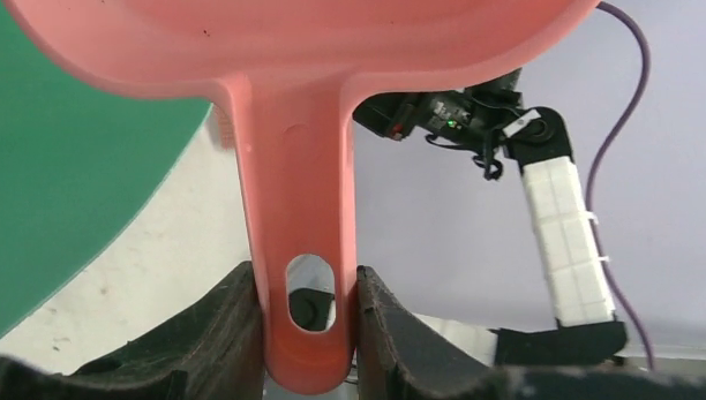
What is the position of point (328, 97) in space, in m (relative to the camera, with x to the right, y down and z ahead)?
(-0.006, -0.023, 0.112)

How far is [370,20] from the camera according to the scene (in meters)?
0.12

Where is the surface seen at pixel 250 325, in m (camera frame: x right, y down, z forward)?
(-0.022, 0.027, 0.104)

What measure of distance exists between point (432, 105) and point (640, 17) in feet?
1.08

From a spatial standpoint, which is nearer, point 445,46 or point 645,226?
point 445,46

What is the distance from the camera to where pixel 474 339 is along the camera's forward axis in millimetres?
528

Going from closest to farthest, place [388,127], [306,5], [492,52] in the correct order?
[492,52] → [306,5] → [388,127]

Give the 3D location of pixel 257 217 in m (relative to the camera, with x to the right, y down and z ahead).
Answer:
(-0.023, 0.004, 0.118)

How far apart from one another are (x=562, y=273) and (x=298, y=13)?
0.47 metres

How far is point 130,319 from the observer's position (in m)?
0.49

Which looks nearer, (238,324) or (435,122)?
(238,324)

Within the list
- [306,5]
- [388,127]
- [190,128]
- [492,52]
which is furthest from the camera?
[388,127]

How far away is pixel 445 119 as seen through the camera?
0.59 m

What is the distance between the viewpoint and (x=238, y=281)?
0.388 feet

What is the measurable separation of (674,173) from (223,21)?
0.79 meters

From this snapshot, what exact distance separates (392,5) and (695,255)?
0.85 metres

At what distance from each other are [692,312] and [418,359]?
3.060 feet

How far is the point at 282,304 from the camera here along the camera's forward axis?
0.12 m

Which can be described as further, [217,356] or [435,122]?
[435,122]

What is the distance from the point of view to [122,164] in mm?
200

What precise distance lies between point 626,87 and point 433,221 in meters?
0.34

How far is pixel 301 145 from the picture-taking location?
11.5 cm

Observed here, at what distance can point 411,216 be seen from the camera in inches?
34.00
